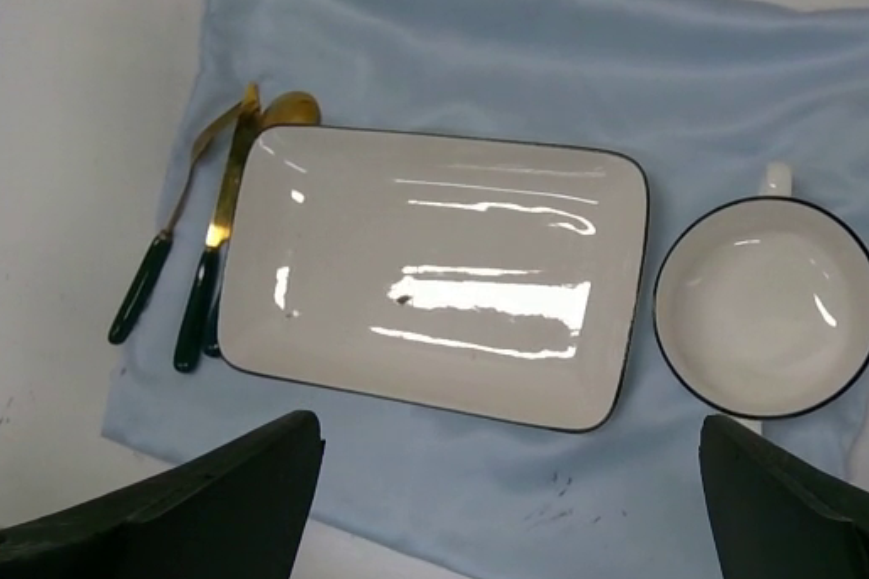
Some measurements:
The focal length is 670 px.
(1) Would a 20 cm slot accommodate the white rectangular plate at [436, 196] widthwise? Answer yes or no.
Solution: Yes
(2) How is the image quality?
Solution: Slightly soft, with bright glare
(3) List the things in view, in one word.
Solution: Tableware
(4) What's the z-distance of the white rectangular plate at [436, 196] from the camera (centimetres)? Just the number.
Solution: 38.9
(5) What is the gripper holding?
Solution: The gripper doesn't appear to be holding anything.
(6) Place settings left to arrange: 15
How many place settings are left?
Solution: There are 15 place settings left to arrange.
